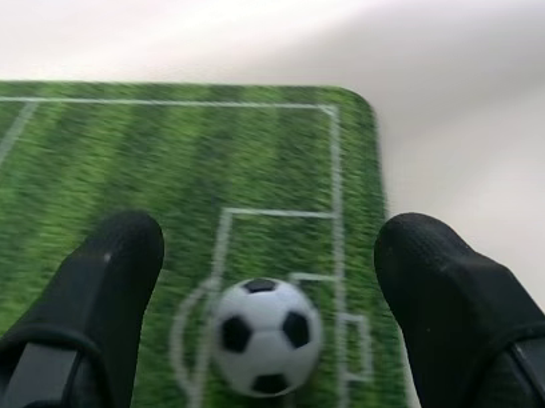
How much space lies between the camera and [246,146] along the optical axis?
0.173 metres

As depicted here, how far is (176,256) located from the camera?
140 mm

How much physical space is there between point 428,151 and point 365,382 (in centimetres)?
8.2

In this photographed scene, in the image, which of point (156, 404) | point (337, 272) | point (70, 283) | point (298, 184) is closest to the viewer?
point (70, 283)

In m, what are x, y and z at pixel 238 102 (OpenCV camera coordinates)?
(-0.013, -0.037, 0.191)

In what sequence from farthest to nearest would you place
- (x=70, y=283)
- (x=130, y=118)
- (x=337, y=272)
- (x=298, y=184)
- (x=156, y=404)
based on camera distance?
(x=130, y=118), (x=298, y=184), (x=337, y=272), (x=156, y=404), (x=70, y=283)

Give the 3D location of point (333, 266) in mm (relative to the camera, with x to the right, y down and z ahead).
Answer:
(15, 16, 135)

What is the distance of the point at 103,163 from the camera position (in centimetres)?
17.1

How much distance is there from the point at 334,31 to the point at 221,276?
13.6cm

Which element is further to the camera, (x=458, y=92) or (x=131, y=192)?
(x=458, y=92)

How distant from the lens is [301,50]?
217mm

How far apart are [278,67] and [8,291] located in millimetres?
129

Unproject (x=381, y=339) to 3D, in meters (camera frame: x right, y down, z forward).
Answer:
(0.024, 0.031, 0.120)

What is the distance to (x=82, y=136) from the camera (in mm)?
183

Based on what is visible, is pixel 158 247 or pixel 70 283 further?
pixel 158 247

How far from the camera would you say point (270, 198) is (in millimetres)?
155

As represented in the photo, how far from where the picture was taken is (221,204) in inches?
6.05

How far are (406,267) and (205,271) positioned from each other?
5.7 cm

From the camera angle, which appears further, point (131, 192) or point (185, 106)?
point (185, 106)

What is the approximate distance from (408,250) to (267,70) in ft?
0.422

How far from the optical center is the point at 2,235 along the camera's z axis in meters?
0.150

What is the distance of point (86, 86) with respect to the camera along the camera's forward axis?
20.6 centimetres

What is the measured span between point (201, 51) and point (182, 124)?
51 millimetres
